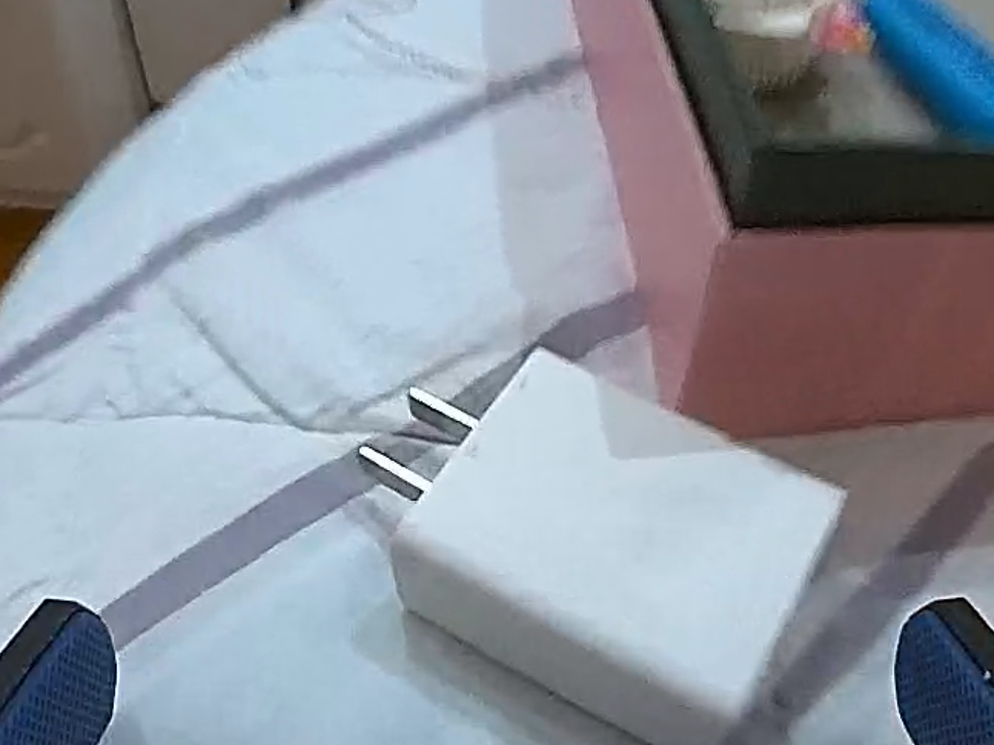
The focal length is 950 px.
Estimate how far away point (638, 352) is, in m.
0.160
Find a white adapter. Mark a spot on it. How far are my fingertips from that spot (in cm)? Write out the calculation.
Where the fingertips would meet: at (495, 581), depth ≈ 13.1 cm
White adapter: at (626, 555), depth ≈ 11.5 cm
Forward = object depth − fingertip depth = 11.5 − 13.1 = -1.6 cm
Right of the fingertips ≈ 1.6 cm
Down from the fingertips ≈ -0.7 cm
Straight-line distance = √(forward² + right² + down²) = √((-1.6)² + 1.6² + (-0.7)²) = 2.4 cm
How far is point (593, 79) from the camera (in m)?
0.206
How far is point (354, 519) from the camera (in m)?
0.138
